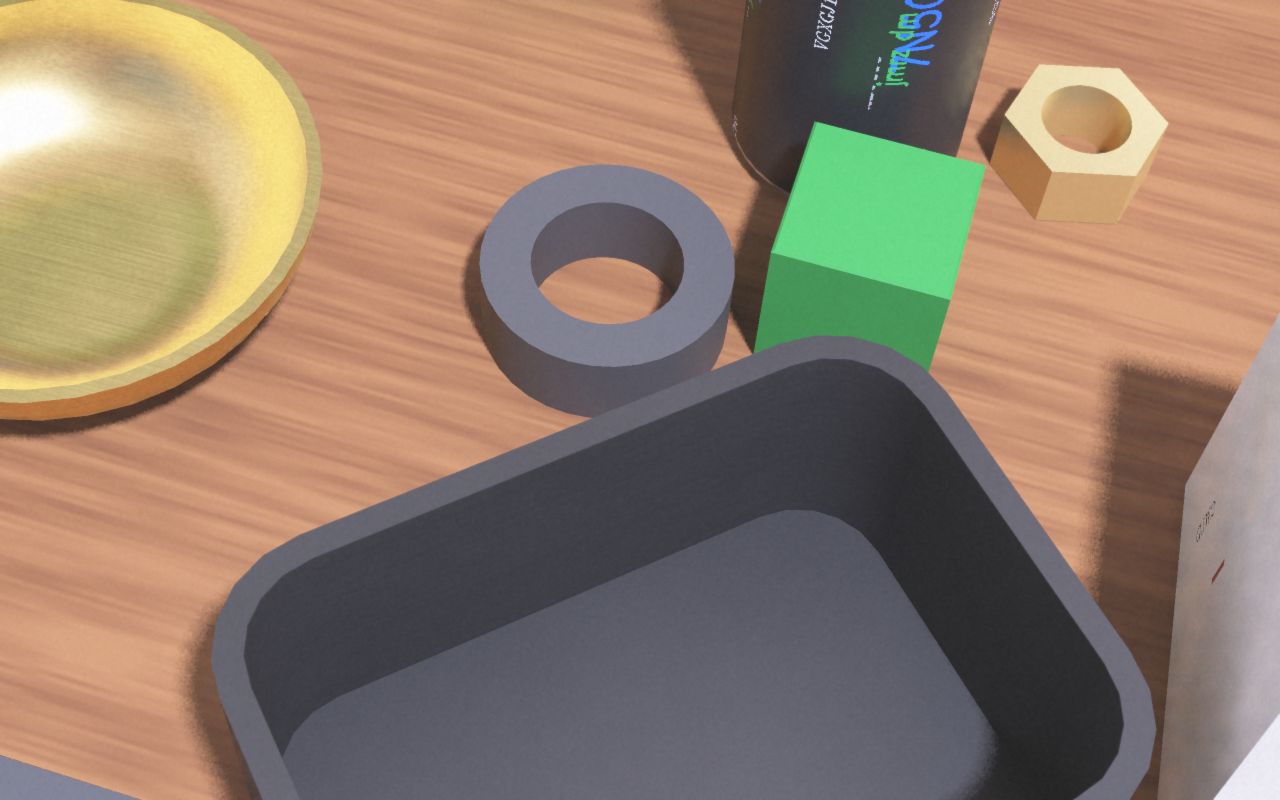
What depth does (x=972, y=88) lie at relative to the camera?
0.42m

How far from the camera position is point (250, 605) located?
313 mm

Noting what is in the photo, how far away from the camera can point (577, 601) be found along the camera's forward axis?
37.6 centimetres

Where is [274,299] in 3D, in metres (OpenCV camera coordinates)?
(-0.072, -0.020, 0.383)

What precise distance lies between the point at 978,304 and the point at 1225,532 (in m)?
0.09

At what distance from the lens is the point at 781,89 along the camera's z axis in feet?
1.35

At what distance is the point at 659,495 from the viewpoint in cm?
36.0

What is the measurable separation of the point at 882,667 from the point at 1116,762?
0.238ft

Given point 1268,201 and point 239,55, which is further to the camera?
point 1268,201

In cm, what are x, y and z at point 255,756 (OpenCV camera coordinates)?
(-5.9, 5.5, 29.8)

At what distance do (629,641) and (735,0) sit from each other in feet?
0.58

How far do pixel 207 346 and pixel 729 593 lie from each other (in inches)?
4.39

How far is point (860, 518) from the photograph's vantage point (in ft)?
1.26

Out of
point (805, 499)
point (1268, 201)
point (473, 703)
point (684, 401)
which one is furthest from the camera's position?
point (1268, 201)

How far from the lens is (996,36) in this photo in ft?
1.54

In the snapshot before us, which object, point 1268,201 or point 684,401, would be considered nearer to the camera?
point 684,401

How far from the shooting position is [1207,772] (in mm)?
328

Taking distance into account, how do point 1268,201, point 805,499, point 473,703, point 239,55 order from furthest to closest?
point 1268,201 → point 239,55 → point 805,499 → point 473,703

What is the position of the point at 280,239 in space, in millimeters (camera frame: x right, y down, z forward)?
(-75, -34, 406)

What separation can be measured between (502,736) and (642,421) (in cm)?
6.8

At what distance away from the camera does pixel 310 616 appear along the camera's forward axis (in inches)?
13.09

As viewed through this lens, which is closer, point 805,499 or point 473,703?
point 473,703

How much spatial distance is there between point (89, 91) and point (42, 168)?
0.066 ft
